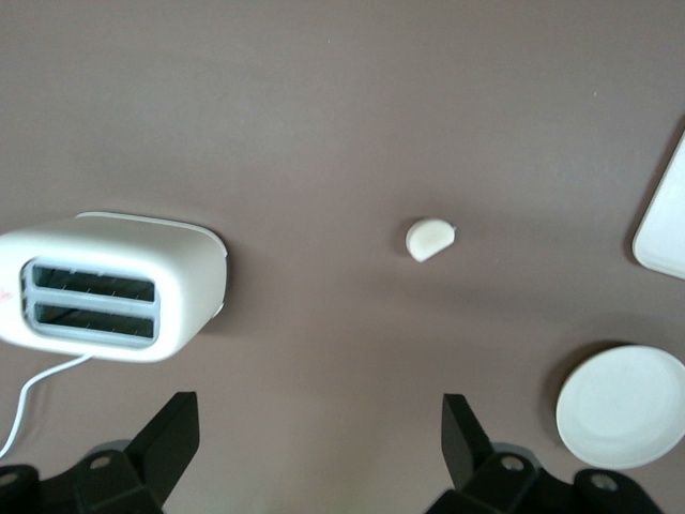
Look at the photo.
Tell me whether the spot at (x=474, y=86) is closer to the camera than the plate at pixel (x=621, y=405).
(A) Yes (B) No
(A)
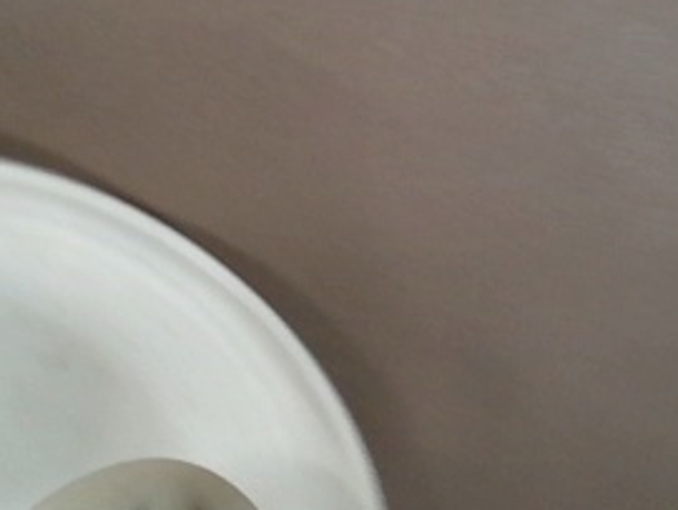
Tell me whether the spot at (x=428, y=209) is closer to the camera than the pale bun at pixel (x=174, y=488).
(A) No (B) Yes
(A)
